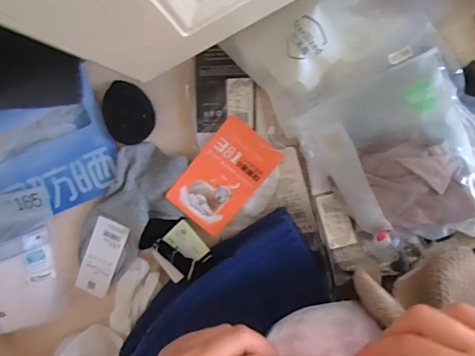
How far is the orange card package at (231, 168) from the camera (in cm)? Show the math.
Endpoints: (258, 135), (189, 218)
Actual size ≈ 13.0 cm
Size in pixels = √((258 - 189)² + (218 - 135)²) = 108 px
Focal length ≈ 390 px
Distance = focal length · actual size / size in pixels = 390 · 13.0 / 108 = 46.9 cm
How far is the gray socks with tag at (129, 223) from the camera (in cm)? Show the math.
Endpoints: (164, 152), (94, 295)
Actual size ≈ 19.9 cm
Size in pixels = √((164 - 94)² + (295 - 152)²) = 159 px
Distance = focal length · actual size / size in pixels = 390 · 19.9 / 159 = 48.8 cm
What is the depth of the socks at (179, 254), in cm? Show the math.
Endpoints: (149, 220), (203, 273)
Actual size ≈ 9.2 cm
Size in pixels = √((203 - 149)² + (273 - 220)²) = 76 px
Distance = focal length · actual size / size in pixels = 390 · 9.2 / 76 = 47.2 cm
